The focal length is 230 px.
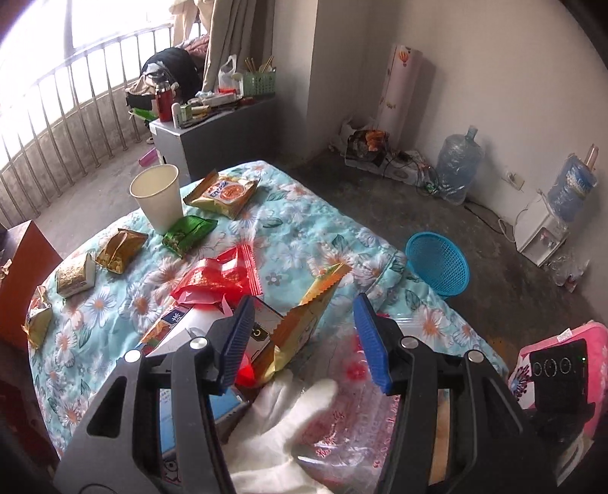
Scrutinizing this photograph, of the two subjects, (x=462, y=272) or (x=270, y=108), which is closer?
(x=462, y=272)

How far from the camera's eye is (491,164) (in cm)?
108.0

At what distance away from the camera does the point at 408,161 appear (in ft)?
4.132

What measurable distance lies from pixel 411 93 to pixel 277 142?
0.857 meters

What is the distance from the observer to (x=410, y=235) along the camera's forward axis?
1010 millimetres

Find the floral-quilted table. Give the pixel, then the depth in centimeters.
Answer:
[304, 228], 31.3 centimeters

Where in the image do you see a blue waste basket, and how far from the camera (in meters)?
(437,264), 0.775 meters

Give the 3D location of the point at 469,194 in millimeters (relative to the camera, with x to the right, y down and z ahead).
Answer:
(1130, -320, 1298)

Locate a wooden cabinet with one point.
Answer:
[23,274]

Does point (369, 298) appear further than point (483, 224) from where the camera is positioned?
No

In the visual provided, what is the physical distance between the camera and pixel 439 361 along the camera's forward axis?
6.7 centimetres

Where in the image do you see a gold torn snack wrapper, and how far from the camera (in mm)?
(304, 323), 144 mm

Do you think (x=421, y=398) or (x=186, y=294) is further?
(x=186, y=294)

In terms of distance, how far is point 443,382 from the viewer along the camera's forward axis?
2.39 inches

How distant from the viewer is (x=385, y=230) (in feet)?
3.323

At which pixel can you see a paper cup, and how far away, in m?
(157,197), 0.241 m

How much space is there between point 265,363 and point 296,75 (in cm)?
125.7

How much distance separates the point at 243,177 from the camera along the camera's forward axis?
1.205ft

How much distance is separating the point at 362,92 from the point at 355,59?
28.2 cm

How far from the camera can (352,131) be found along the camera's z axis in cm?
132.7

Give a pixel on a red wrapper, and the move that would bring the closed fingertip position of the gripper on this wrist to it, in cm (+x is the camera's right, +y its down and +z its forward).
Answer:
[218, 275], offset (-8.0, -0.4, 7.1)

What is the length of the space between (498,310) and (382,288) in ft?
3.206

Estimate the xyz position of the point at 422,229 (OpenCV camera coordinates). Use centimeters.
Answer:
(57.3, -5.8, 104.5)
